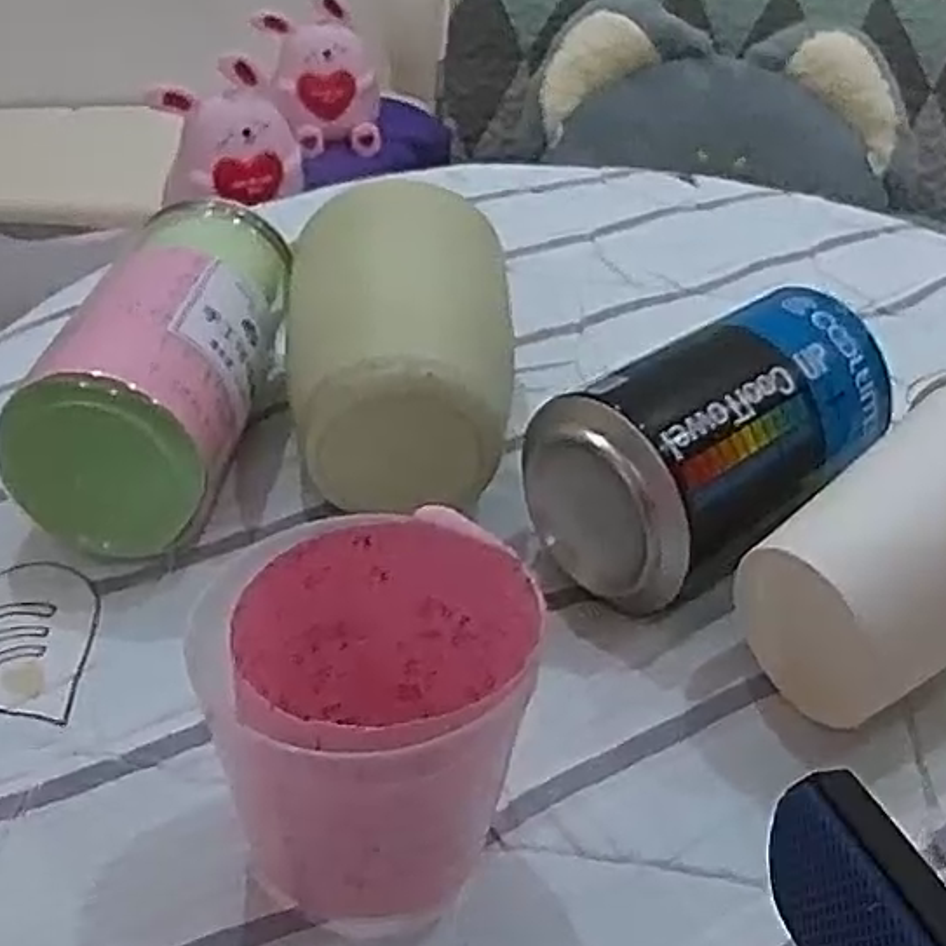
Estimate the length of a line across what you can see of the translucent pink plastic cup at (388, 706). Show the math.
Actual size: about 8.6 cm
Endpoints: (328, 523), (452, 898)
Size in the image = sqrt((452 - 328)^2 + (898 - 523)^2) = 395 px
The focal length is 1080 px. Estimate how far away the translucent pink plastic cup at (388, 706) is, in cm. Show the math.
Depth = focal length * actual size / size in the image = 1080 * 8.6 / 395 = 23.5 cm
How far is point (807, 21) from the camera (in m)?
0.954
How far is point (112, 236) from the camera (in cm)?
117.8
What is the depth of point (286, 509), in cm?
34.0
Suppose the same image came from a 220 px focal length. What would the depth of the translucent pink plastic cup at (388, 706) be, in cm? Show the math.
Depth = focal length * actual size / size in the image = 220 * 8.6 / 395 = 4.8 cm
